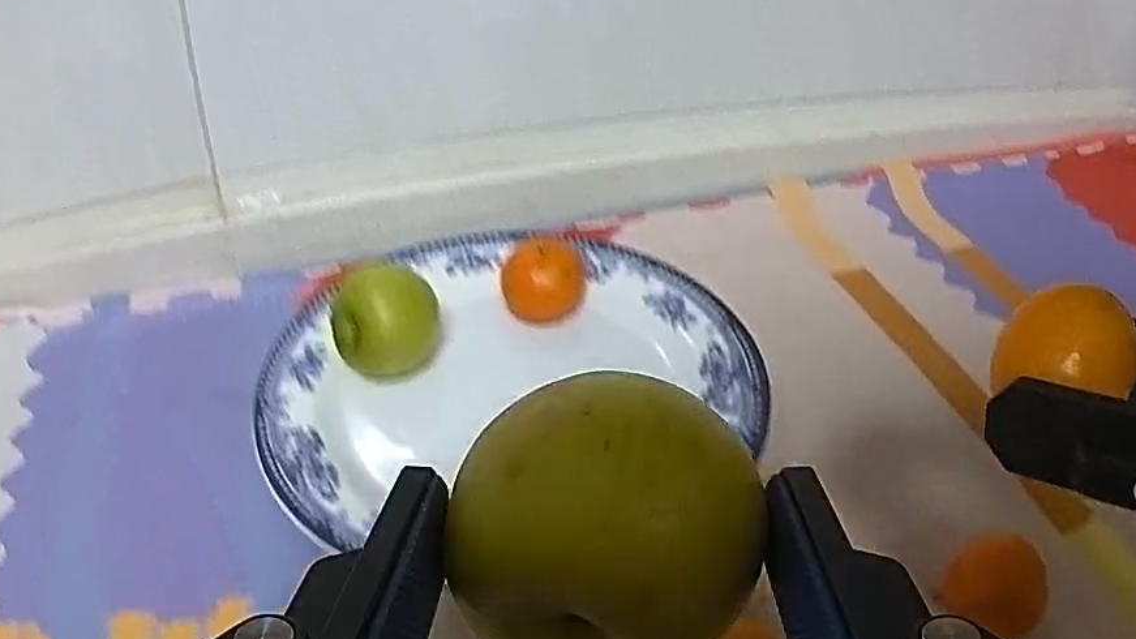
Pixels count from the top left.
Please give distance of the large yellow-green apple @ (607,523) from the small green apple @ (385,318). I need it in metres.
0.245 m
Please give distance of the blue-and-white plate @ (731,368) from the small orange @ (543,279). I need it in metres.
0.095 m
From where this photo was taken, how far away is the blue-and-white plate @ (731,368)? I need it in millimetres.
349 mm
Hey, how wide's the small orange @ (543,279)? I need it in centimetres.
4.2 cm
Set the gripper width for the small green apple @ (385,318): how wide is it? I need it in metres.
0.049 m
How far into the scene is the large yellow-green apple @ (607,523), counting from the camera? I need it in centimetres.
10.0 cm
